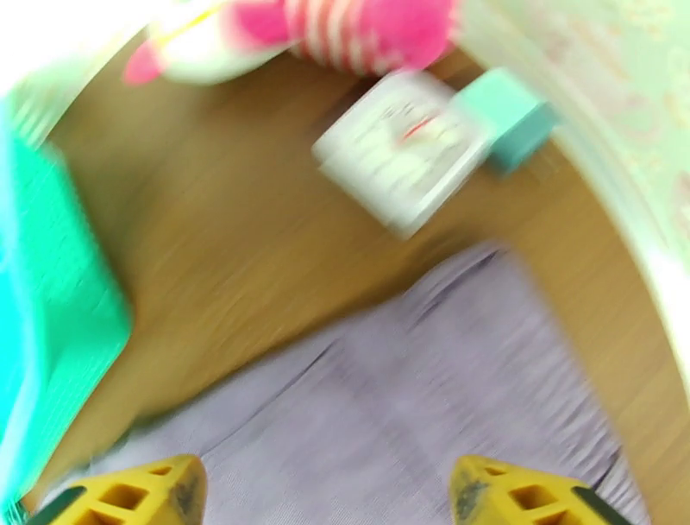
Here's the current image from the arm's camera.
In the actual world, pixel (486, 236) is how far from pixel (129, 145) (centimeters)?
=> around 24.8 cm
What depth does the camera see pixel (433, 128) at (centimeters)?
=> around 15.3 cm
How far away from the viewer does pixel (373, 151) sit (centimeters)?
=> around 15.8 cm
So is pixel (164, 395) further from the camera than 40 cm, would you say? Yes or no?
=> no
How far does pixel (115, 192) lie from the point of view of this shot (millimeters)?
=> around 218 mm
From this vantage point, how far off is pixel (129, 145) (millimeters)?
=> around 219 mm
